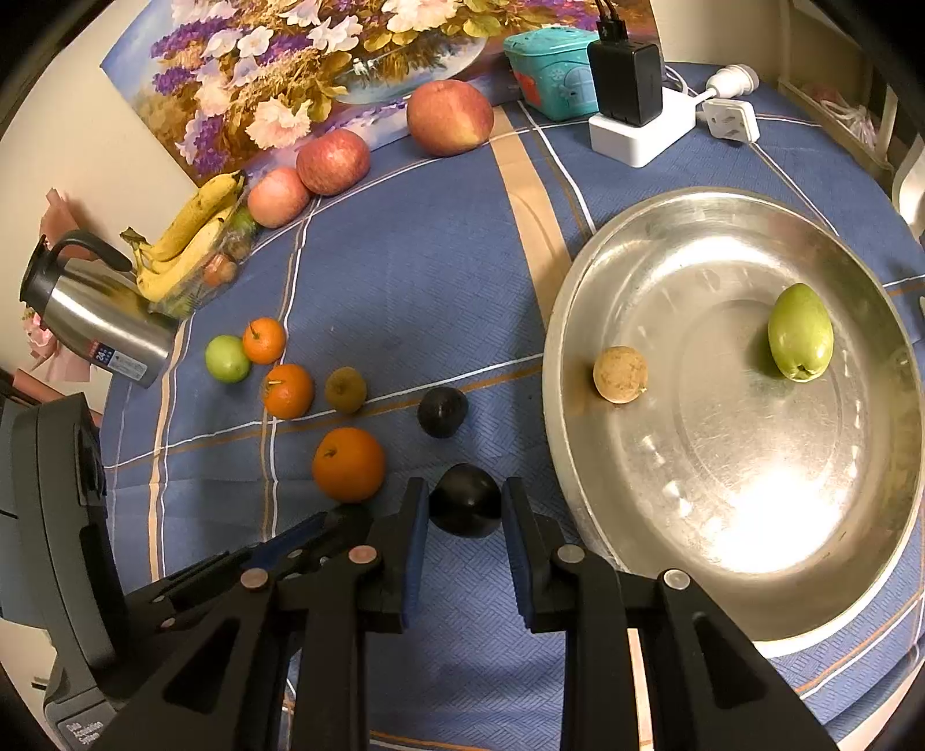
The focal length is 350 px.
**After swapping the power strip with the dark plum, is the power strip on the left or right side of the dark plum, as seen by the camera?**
Left.

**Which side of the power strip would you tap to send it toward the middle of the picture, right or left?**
Right.

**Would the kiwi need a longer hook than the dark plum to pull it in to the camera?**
Yes.

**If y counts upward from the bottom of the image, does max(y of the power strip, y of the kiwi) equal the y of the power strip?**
Yes.

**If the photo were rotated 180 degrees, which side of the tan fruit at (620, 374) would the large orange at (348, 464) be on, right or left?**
Right.

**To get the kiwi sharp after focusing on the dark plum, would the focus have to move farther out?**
Yes.

